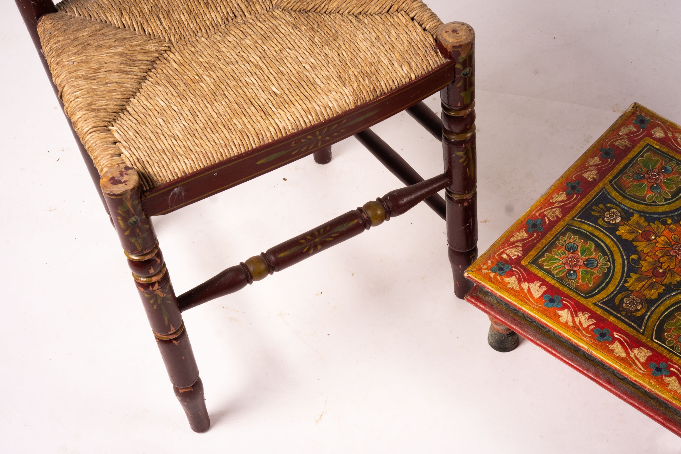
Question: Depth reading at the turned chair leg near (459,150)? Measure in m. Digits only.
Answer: 1.44

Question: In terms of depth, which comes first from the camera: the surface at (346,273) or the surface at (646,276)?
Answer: surface at (646,276)

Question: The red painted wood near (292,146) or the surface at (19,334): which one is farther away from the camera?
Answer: surface at (19,334)

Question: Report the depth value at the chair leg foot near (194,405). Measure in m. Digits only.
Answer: 1.48

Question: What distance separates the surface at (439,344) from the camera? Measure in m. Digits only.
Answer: 1.60

